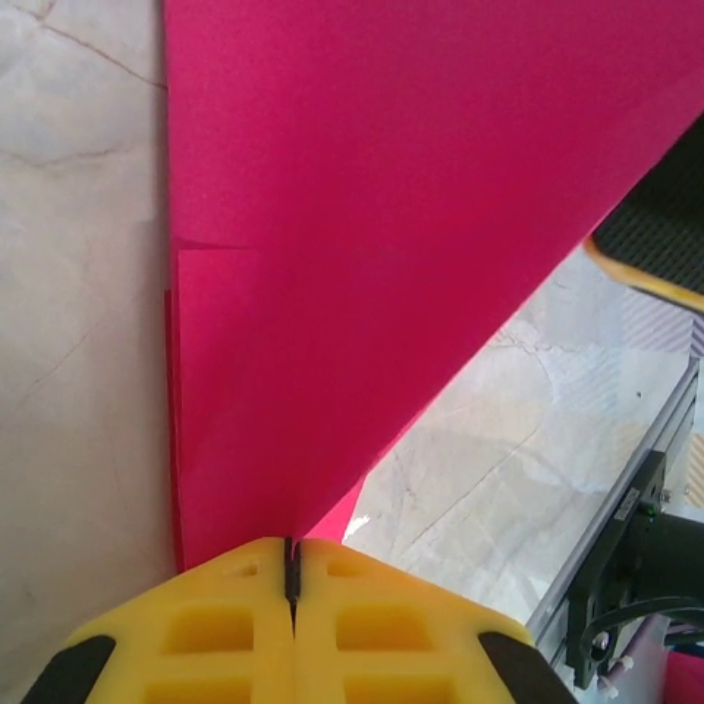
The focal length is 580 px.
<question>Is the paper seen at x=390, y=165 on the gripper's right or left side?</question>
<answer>right</answer>
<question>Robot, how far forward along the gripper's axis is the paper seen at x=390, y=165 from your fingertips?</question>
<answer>roughly 0.8 inches</answer>
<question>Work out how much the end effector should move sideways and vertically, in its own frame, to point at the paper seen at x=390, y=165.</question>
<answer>0.6 inches right, then 2.4 inches up</answer>
